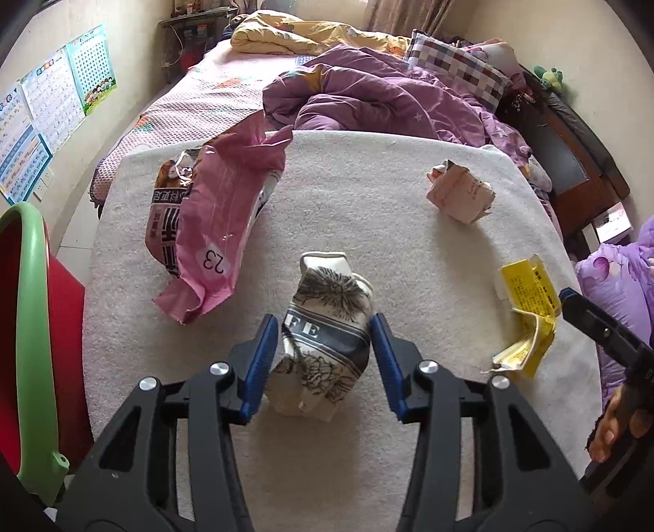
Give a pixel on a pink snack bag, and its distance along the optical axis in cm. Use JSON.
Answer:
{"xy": [216, 228], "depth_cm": 12.1}

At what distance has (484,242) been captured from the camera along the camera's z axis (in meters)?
0.207

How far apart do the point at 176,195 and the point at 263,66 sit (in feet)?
4.323

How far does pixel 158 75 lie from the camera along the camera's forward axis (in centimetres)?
148.3

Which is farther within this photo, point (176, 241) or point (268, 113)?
point (268, 113)

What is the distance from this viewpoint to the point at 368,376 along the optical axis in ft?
0.447

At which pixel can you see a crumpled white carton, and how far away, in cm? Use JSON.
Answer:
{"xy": [325, 339], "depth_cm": 10.3}

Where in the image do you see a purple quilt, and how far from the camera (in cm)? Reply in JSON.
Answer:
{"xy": [368, 98], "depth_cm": 61.2}

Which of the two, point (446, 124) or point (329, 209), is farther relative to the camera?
point (446, 124)

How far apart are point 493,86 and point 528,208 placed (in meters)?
1.415

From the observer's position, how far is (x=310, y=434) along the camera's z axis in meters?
0.114

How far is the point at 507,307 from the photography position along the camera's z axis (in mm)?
178

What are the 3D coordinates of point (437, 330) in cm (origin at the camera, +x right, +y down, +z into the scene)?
(7.8, 5.1, 15.7)

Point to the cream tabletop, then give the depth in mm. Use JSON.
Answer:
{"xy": [409, 254], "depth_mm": 183}

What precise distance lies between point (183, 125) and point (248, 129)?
790 mm

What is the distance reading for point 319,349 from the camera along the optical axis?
101 mm

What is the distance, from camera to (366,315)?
113 mm

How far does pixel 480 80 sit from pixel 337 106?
1.185 meters

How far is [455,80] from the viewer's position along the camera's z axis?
3.500 ft

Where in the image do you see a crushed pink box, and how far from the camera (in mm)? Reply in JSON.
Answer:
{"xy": [460, 193], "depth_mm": 200}

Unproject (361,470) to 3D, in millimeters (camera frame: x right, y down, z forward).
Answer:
(21, 125, 106)

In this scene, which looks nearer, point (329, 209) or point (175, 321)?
point (175, 321)
